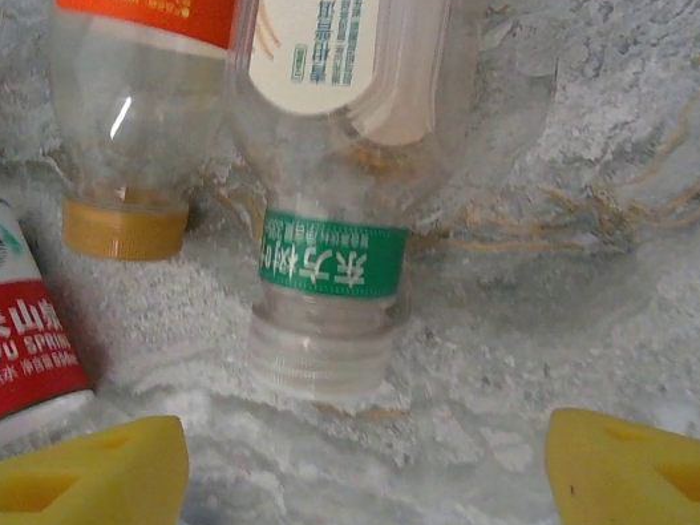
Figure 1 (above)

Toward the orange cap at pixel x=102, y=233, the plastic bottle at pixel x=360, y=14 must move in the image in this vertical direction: down.
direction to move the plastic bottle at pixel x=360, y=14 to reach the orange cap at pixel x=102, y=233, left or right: left
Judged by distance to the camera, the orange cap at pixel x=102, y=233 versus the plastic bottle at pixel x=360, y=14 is farther.
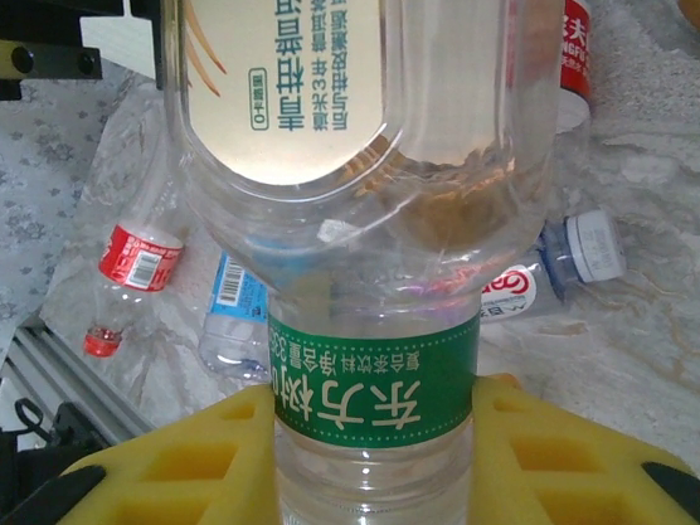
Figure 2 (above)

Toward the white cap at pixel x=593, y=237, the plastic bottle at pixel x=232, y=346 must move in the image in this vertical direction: up.
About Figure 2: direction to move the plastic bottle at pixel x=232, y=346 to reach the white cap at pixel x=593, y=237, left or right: right
